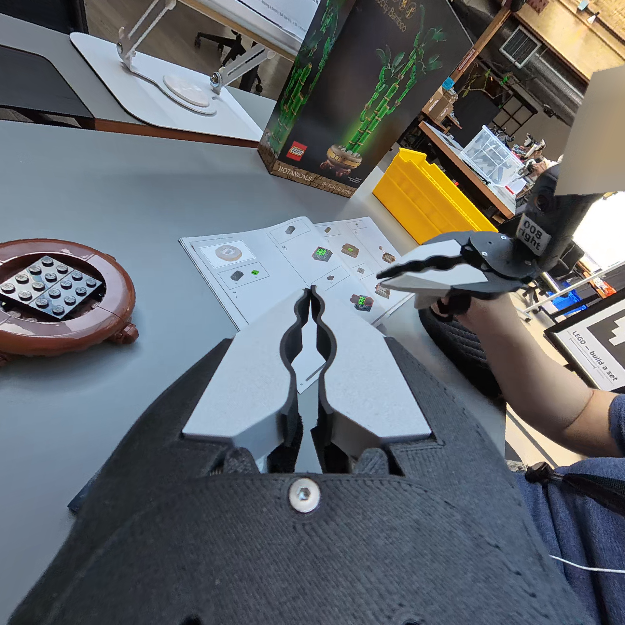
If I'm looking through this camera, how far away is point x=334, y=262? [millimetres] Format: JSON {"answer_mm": 350}
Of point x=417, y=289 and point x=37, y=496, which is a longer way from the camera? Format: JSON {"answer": "point x=417, y=289"}
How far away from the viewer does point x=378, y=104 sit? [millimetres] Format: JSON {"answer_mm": 372}
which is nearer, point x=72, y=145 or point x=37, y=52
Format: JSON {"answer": "point x=72, y=145"}
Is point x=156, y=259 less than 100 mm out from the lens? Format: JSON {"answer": false}
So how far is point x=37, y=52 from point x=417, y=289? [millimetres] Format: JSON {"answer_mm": 472}
